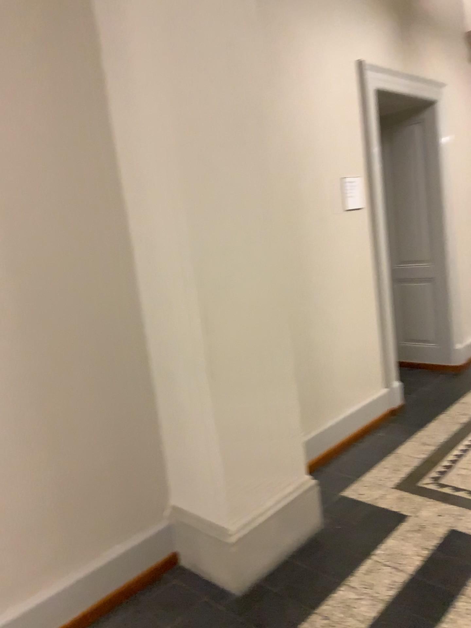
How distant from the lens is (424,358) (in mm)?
4820

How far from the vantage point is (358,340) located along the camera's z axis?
347 centimetres

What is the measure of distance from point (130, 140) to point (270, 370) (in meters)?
1.13

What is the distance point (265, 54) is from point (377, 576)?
2231mm

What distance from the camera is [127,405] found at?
7.24 ft

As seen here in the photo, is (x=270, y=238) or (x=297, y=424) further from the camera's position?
(x=297, y=424)

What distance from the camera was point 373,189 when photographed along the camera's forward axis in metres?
3.54

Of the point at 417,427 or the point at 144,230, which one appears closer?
the point at 144,230

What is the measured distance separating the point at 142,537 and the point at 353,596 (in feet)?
2.96

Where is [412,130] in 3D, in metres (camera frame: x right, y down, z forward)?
(1.58, -1.57, 4.62)

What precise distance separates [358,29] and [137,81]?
6.67ft

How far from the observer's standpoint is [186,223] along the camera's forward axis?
199cm

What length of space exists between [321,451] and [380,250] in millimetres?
1439

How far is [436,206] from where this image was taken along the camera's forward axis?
4.50m

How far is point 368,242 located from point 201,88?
1.94m

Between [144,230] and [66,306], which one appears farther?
[144,230]

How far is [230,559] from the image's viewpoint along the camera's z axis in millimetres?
2166

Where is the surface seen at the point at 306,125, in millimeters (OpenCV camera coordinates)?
(421, -1061, 3035)

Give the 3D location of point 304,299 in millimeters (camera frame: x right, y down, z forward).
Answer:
(376, -42, 2805)

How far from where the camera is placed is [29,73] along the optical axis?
1.89 m

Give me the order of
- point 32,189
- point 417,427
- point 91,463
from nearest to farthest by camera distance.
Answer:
point 32,189 → point 91,463 → point 417,427

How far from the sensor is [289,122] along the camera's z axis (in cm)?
290

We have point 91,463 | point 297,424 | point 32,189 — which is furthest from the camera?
point 297,424
